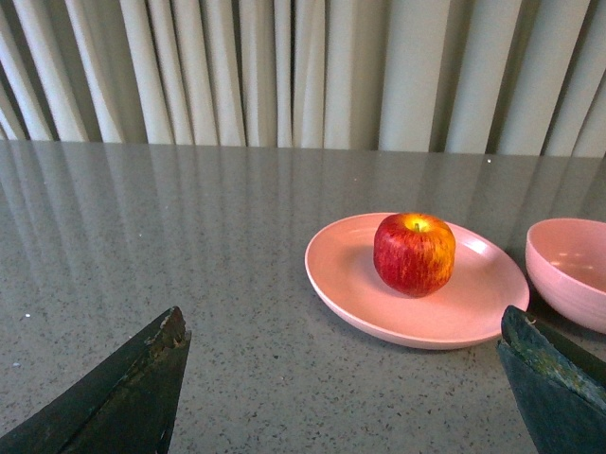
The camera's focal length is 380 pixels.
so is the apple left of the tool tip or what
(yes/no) No
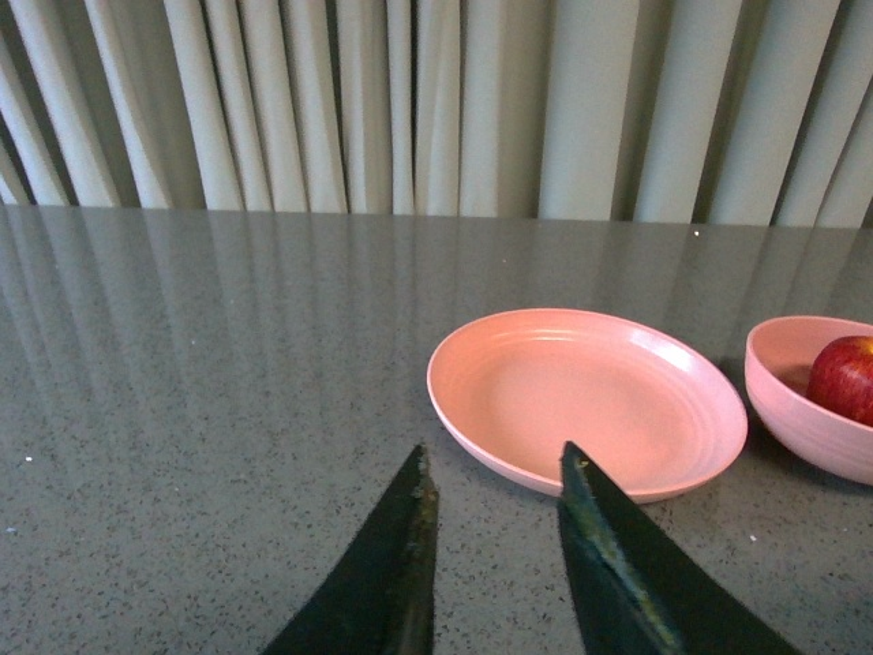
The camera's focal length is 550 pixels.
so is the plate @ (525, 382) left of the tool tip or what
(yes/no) No
